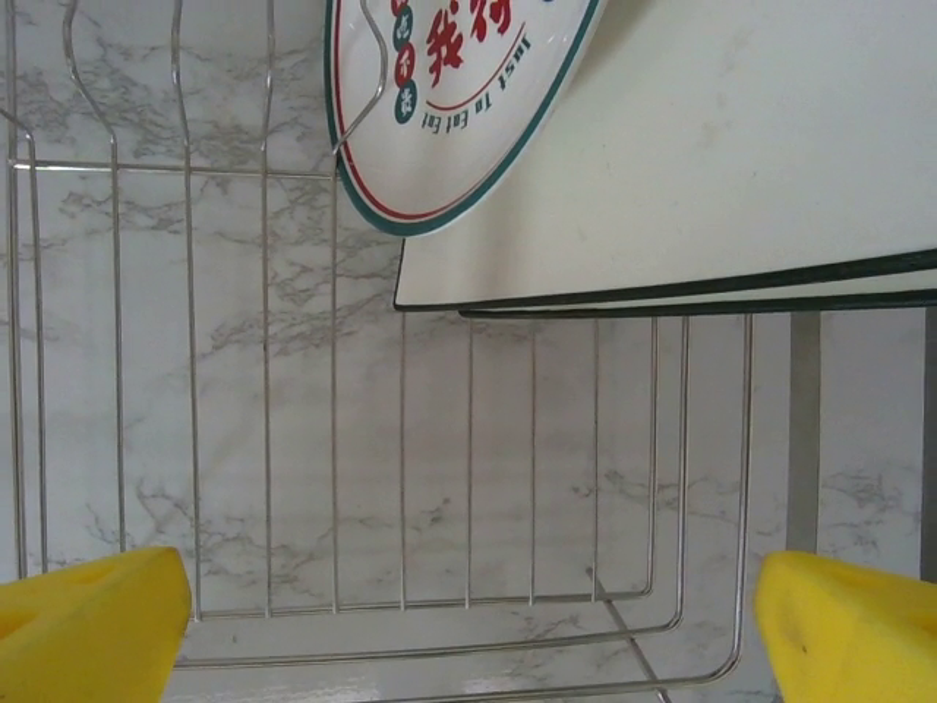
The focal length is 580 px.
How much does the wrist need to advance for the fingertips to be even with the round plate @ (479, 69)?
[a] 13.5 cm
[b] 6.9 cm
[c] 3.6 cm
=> a
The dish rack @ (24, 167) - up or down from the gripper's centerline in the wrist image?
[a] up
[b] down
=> a
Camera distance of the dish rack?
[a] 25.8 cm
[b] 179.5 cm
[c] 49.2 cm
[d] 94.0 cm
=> a
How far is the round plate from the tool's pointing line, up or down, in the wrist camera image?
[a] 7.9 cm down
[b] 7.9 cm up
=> b
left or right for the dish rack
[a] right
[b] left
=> b
